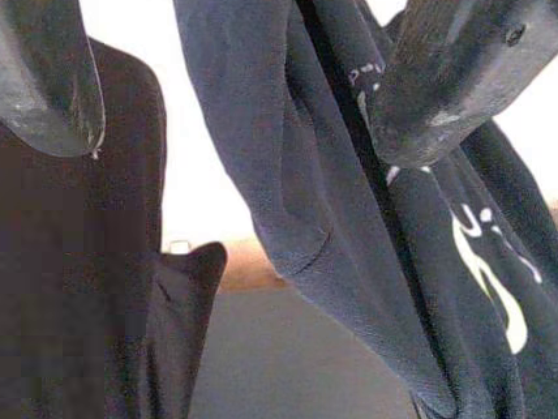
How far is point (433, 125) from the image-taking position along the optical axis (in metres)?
0.09

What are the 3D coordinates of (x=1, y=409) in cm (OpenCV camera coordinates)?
(-17.0, 12.3, 30.4)

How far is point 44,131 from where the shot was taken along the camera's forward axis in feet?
0.27

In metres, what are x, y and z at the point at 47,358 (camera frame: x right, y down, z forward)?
(-0.156, 0.100, 0.336)

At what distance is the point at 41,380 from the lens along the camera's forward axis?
0.33 m

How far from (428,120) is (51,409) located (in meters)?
0.32

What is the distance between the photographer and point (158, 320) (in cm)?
41.8

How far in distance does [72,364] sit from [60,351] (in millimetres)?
12

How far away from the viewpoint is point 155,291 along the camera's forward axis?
432mm

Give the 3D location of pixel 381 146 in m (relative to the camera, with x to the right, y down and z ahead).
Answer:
(0.020, -0.013, 0.107)

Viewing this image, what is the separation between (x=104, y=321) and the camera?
37.8cm

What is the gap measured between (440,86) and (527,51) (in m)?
0.01

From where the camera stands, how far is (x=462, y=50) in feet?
0.23

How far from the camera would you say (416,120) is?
0.292ft

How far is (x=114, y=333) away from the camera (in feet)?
1.24
